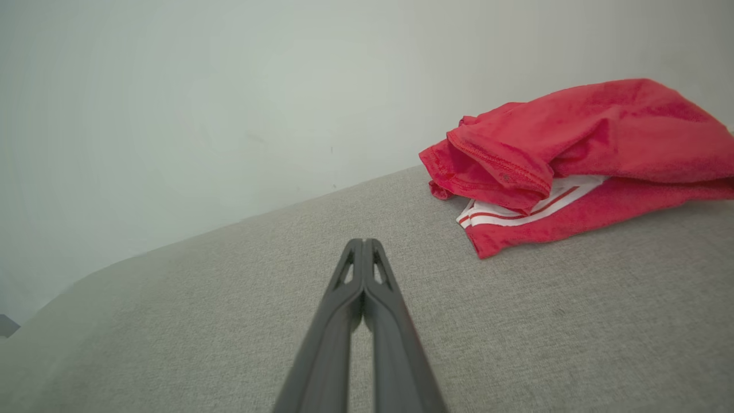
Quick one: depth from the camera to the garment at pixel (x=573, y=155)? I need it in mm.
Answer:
199 millimeters
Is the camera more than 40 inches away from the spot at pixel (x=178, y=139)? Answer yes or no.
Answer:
no
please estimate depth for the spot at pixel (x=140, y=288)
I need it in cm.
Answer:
36.9 centimeters
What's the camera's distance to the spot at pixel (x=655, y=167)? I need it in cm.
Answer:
18.0 centimeters
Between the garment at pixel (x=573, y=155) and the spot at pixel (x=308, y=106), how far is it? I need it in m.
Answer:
0.532 meters
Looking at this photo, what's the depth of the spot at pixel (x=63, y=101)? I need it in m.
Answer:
0.578 meters
